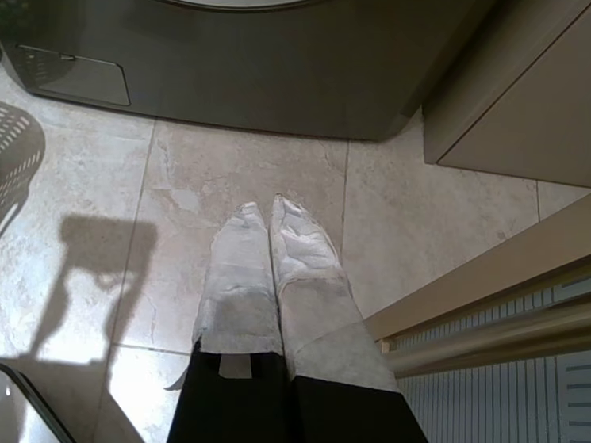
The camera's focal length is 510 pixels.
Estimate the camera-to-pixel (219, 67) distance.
27.5 inches.

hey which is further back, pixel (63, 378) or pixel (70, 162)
Pixel (70, 162).

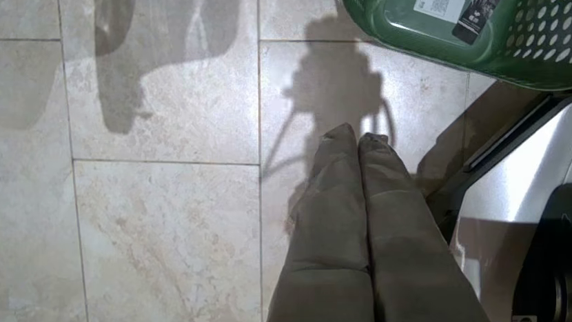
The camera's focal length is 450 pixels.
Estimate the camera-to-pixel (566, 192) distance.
18.3 inches.

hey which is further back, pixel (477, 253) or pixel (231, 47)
Pixel (231, 47).

